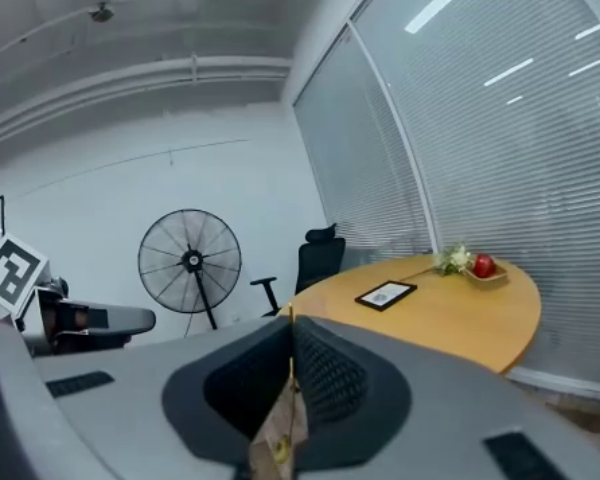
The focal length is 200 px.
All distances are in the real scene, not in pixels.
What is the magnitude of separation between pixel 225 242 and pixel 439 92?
1.674 metres

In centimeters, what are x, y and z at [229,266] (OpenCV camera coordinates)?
(-55.5, 22.0, 155.7)

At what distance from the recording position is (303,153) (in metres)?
1.942

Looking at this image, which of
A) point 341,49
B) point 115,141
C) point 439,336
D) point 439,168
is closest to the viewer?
point 439,336

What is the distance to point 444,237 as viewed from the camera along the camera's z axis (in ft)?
3.166

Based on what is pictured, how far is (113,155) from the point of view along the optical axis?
143.5 cm

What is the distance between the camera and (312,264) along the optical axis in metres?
1.779

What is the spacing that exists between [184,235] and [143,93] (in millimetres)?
1763

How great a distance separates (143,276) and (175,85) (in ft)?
5.588

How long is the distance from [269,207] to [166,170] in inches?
42.75

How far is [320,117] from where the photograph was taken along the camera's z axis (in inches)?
61.97

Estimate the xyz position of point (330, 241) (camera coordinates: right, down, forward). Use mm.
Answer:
(259, 14, 1730)

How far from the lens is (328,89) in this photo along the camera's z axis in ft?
4.476

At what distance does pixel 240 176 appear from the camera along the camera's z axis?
1894 millimetres

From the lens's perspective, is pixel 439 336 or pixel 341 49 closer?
pixel 439 336

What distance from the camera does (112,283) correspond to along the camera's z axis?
1430 millimetres

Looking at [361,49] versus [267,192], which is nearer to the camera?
[361,49]
